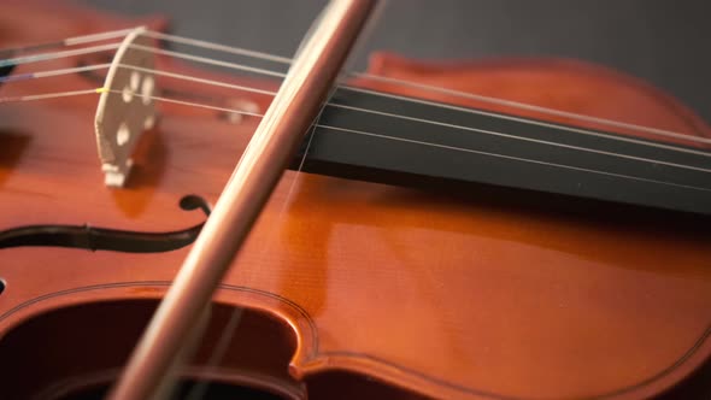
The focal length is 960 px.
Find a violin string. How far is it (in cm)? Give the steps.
Pixel: (386, 136)
Edge pixels: (48, 98), (709, 189)
Size in the image = sqrt((709 - 48)^2 + (189 - 98)^2) = 667 px
Physical size: about 16.5 cm
Distance from the camera = focal length * physical size / size in the image = 960 * 16.5 / 667 = 23.7 cm
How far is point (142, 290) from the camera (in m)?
0.22
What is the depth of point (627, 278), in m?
0.23
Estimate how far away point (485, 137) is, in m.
0.24
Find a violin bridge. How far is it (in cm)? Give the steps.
Pixel: (124, 107)
Edge pixels: (110, 186), (141, 27)
Size in the image = sqrt((141 - 110)^2 + (186 - 27)^2) = 162 px
Physical size: about 4.1 cm
Distance from the camera = focal length * physical size / size in the image = 960 * 4.1 / 162 = 24.3 cm
